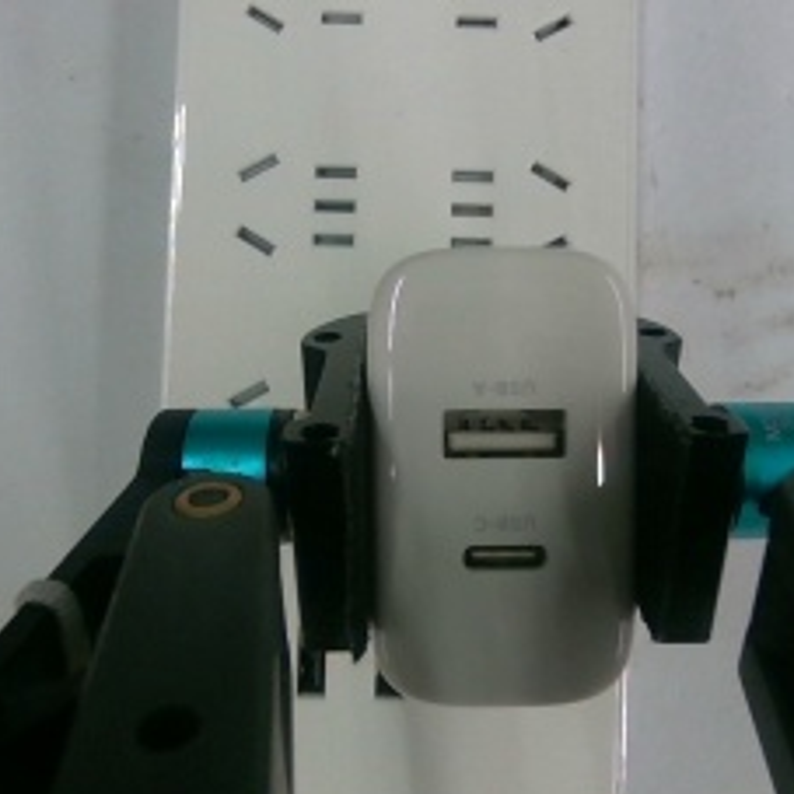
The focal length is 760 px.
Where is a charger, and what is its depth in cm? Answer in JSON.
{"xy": [498, 323], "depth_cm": 9.4}
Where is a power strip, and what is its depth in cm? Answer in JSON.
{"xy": [403, 127], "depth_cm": 14.0}
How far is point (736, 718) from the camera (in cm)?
16.6
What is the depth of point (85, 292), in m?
0.17
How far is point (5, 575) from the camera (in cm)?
16.6
